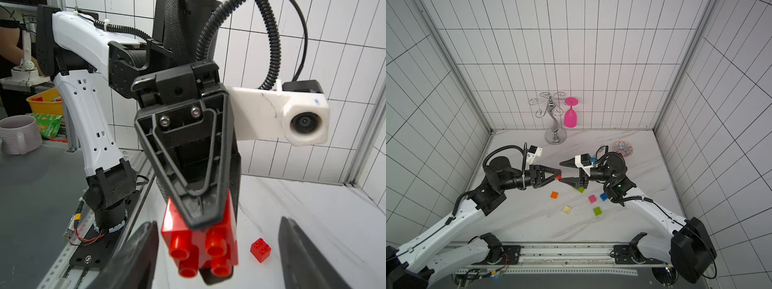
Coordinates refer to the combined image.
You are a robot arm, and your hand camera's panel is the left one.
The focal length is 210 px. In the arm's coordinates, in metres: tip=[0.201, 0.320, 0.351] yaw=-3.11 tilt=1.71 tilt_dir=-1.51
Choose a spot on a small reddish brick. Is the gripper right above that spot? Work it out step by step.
Small reddish brick: at (260, 250)
Spot straight below the gripper: (218, 232)
Gap right in the image ≈ 0.148 m
Gap up in the image ≈ 0.270 m, ignoring height (the point only appears below the landing spot because of the viewpoint)
Image right, in the arm's axes = (cos(yaw), sin(yaw)) = (cos(-3.11), sin(-3.11)) = (-1.000, -0.032)
Image up, in the arm's axes = (-sin(yaw), cos(yaw)) = (0.032, -1.000)
Move = gap right * image right + gap up * image up = 0.148 * (-1.000, -0.032) + 0.270 * (0.032, -1.000) = (-0.139, -0.275) m
Goal = tip + move = (0.201, 0.320) + (-0.139, -0.275) = (0.062, 0.045) m
Distance to move = sqrt((-0.139)^2 + (-0.275)^2) = 0.308 m
Lined up (within 0.02 m)? 0.308 >= 0.02, so no
